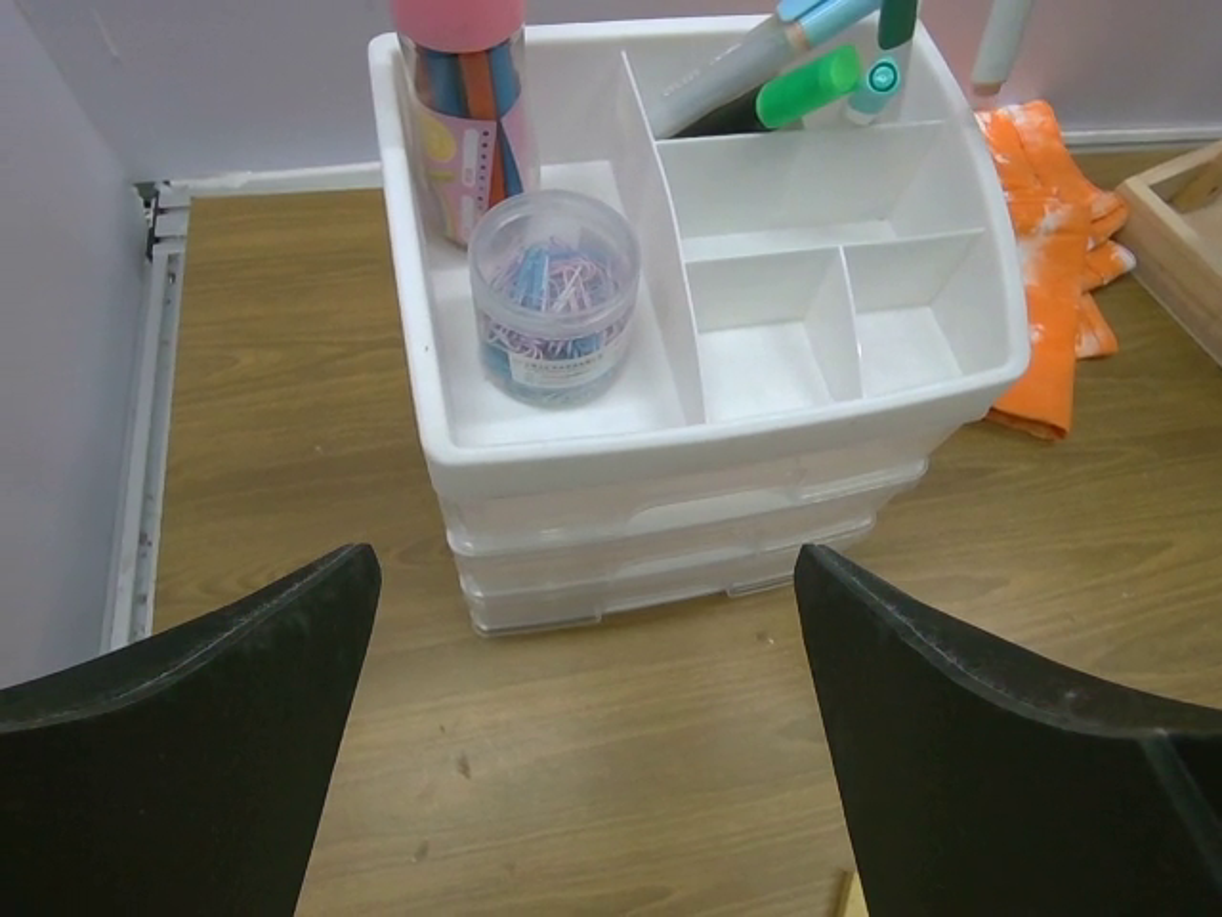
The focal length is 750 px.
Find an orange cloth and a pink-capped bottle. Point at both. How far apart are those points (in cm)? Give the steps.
Orange cloth: at (1066, 220), depth ≈ 57.3 cm
Pink-capped bottle: at (472, 142), depth ≈ 26.7 cm
Offset across the image ≈ 40.7 cm
Depth offset = 57.3 - 26.7 = 30.6 cm
Distance = √(offset across the image² + depth offset²) = √(40.7² + 30.6²) = 50.9 cm
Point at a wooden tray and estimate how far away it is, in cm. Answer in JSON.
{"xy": [1173, 234], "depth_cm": 59.3}
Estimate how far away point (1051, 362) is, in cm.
55.4
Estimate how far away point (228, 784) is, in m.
0.093
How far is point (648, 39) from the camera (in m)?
0.300
